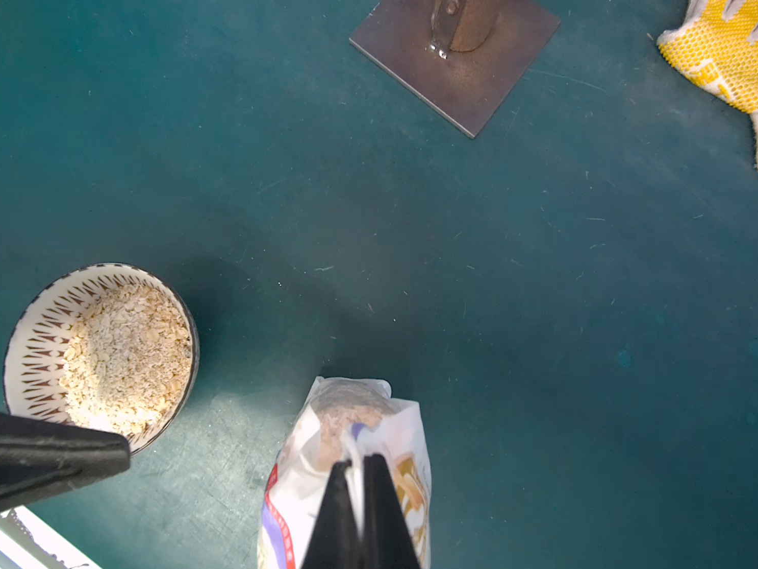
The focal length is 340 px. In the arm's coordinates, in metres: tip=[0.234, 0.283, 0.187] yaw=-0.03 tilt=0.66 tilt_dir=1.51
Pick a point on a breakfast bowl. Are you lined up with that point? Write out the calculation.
Breakfast bowl: at (29, 339)
Spot straight below the gripper: (339, 412)
Offset right in the picture ~ -0.198 m
Offset up in the picture ~ 0.046 m
Picture right, in the arm's axes = (cos(yaw), sin(yaw)) = (cos(-0.03), sin(-0.03)) = (1.000, -0.030)
Picture up, in the arm's axes = (-sin(yaw), cos(yaw)) = (0.030, 1.000)
Move = offset right * picture right + offset up * picture up = -0.198 * (1.000, -0.030) + 0.046 * (0.030, 1.000) = (-0.197, 0.052) m
New position = tip + move = (0.234, 0.283) + (-0.197, 0.052) = (0.037, 0.335) m
Length of the move = sqrt((-0.197)**2 + 0.052**2) = 0.204 m
Lined up (within 0.02 m)? 0.204 >= 0.02, so no
